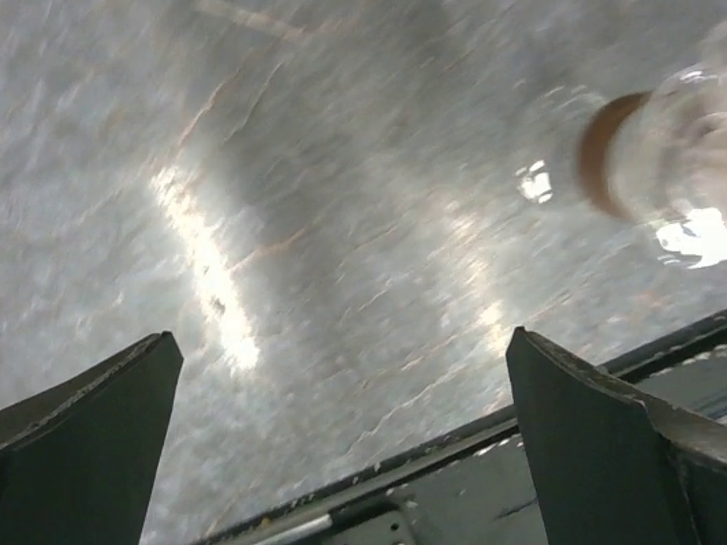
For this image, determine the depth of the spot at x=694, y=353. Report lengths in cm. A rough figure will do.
46 centimetres
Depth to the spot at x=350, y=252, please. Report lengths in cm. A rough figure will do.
39 centimetres
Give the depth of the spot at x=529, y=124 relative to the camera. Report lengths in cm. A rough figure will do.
39 centimetres
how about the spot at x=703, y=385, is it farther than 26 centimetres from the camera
Yes
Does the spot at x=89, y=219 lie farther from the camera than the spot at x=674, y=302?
No
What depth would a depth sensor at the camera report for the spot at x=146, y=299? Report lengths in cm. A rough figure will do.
38 centimetres
